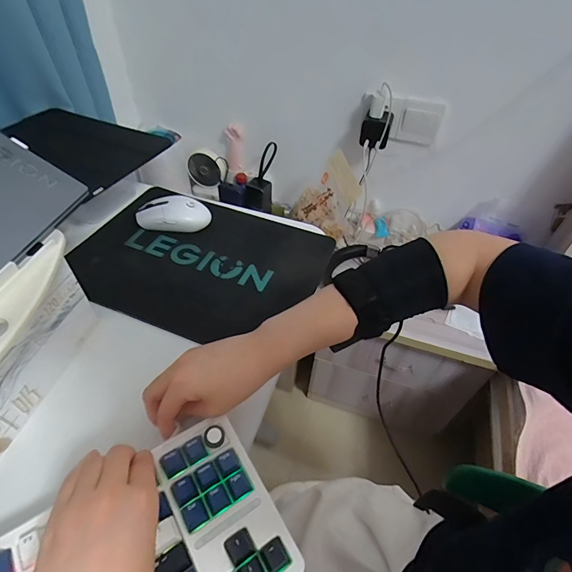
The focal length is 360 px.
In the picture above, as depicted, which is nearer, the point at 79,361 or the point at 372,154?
the point at 79,361

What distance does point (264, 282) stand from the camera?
0.493m

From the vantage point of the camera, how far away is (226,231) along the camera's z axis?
1.830 ft

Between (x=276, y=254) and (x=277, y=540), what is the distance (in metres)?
0.358

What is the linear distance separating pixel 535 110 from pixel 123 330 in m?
0.911

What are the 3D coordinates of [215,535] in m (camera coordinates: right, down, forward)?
(-0.055, 0.193, 0.277)

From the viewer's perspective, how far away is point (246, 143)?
3.351 ft

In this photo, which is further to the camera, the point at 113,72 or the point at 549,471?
the point at 113,72

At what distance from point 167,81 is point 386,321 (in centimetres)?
91.4

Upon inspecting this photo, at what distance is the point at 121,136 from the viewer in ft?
1.821

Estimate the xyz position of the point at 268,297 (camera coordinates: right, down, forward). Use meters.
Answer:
(-0.023, 0.016, 0.472)

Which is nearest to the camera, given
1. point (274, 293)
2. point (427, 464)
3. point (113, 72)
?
point (274, 293)

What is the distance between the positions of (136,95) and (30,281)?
2.931 ft

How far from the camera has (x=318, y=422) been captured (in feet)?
3.876

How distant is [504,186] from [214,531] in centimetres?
113.7

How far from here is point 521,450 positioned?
0.620m

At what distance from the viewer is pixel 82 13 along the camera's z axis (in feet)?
1.878

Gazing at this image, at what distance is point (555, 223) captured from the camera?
0.840 m

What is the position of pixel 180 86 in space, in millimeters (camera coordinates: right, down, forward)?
(-273, -517, 928)

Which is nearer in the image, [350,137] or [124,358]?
[124,358]

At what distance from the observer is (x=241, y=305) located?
46.6 centimetres

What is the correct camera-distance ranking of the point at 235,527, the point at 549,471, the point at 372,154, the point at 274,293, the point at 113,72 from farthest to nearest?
the point at 113,72
the point at 372,154
the point at 549,471
the point at 274,293
the point at 235,527

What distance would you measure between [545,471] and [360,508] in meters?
0.335
